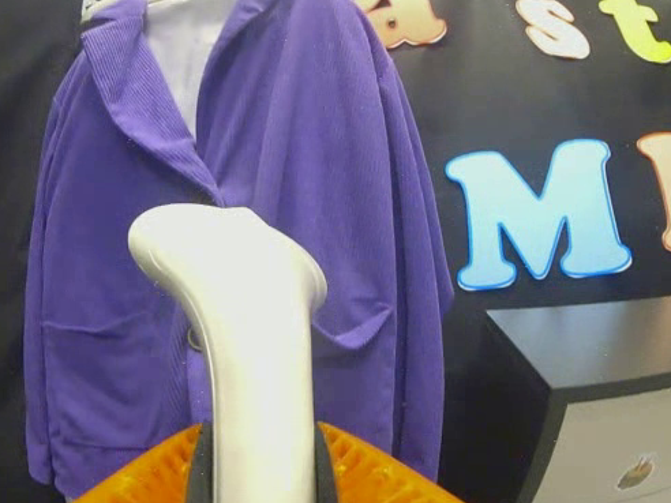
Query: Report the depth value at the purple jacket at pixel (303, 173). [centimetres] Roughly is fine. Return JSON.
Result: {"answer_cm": 34}
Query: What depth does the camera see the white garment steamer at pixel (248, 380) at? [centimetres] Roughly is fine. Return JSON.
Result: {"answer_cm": 13}
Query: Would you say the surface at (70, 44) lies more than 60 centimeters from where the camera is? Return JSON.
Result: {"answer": true}
